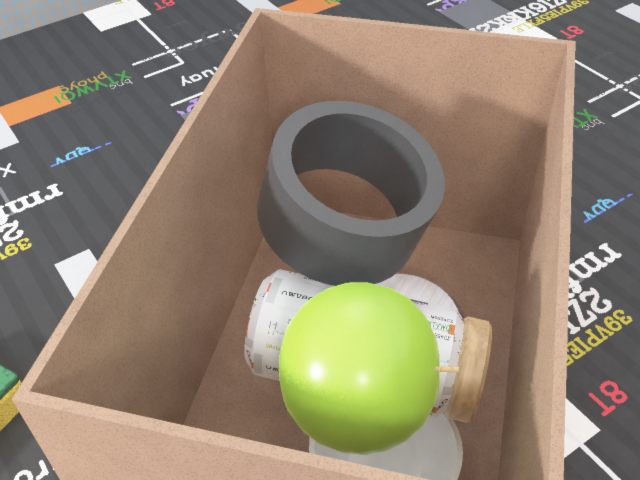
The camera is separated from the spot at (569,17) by 78.9 centimetres.
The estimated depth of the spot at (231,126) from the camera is 45.5 centimetres.
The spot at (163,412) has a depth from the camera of 42.0 centimetres.
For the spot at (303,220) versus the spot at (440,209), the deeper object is the spot at (440,209).
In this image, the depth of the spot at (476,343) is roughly 38.3 centimetres.
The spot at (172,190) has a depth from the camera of 38.1 centimetres.
